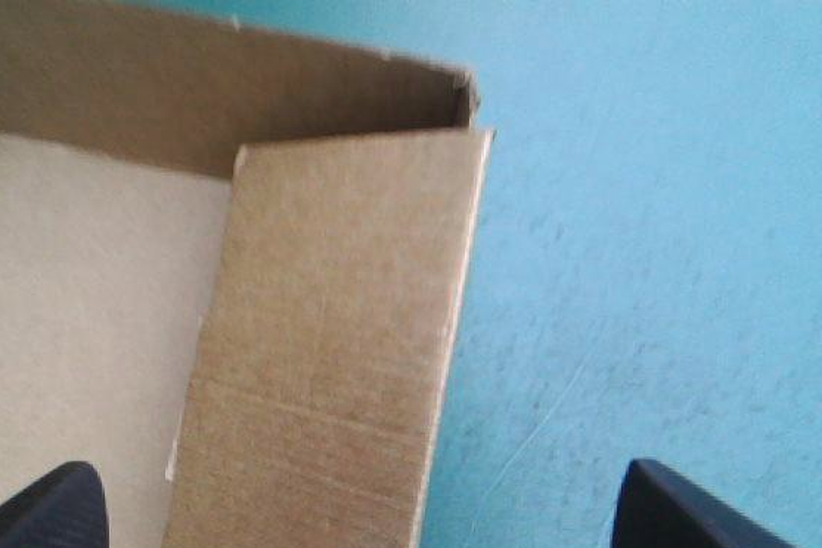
Query: What is the Euclidean distance from the gripper fingertips to the box at (118, 176)? [mm] Tell me briefly.
Result: My estimate: 240 mm.
